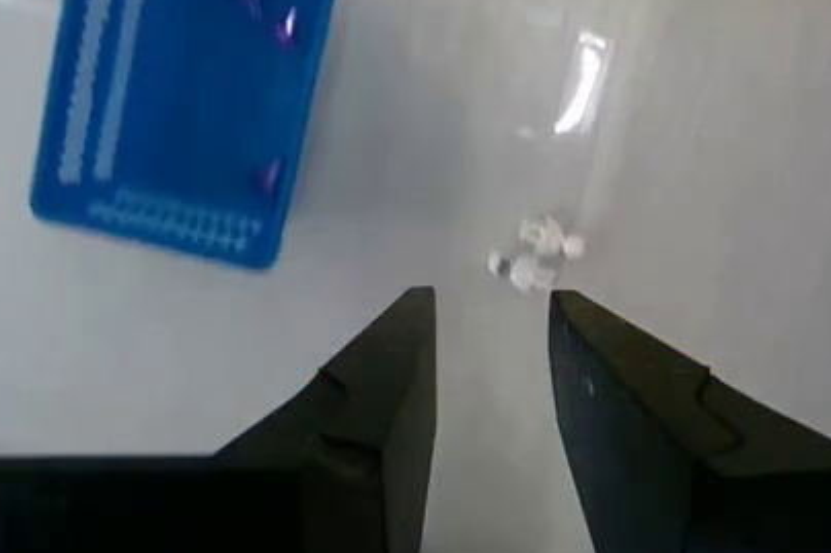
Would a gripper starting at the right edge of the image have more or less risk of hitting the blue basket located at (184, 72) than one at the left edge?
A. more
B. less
B.

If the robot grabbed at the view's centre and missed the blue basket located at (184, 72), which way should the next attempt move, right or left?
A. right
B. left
B.

